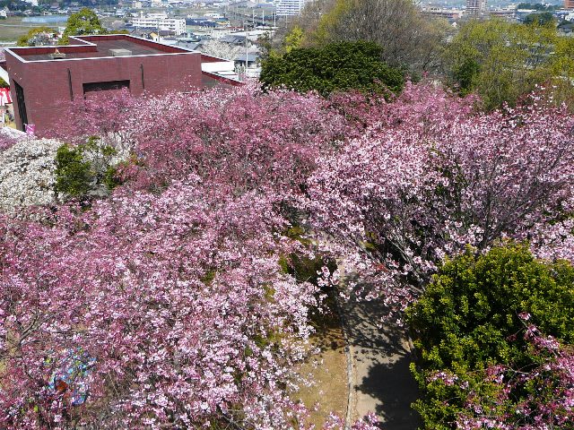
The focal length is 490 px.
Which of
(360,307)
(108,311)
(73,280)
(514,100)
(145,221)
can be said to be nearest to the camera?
(108,311)

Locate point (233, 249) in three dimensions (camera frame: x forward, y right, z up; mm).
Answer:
(12133, -1325, -858)

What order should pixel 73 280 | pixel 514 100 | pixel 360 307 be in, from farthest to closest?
pixel 514 100, pixel 360 307, pixel 73 280

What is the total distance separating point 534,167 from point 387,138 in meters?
5.57

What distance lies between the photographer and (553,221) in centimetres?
1330

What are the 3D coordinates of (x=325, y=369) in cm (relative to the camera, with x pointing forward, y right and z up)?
(1294, 101, -410)

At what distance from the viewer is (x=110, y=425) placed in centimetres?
831

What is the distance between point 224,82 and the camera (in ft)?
128

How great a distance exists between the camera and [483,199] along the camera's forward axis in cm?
1289

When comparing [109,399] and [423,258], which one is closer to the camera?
[109,399]

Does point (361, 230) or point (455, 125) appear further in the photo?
point (455, 125)

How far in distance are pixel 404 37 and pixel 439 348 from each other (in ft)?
139

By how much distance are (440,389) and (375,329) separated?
607 cm

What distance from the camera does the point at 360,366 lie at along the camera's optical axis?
13.2m

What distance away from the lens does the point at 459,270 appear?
9.70 m

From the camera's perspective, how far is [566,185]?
13.1m

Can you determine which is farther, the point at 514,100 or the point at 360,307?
the point at 514,100

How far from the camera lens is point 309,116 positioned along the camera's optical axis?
20.6 meters

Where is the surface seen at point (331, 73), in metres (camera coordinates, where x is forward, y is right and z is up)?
(28.17, 2.56, 8.20)

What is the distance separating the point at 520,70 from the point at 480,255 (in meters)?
27.6

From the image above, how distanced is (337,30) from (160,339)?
45.8 m

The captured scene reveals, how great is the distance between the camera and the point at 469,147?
44.8 ft

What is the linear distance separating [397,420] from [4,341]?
8.62 meters
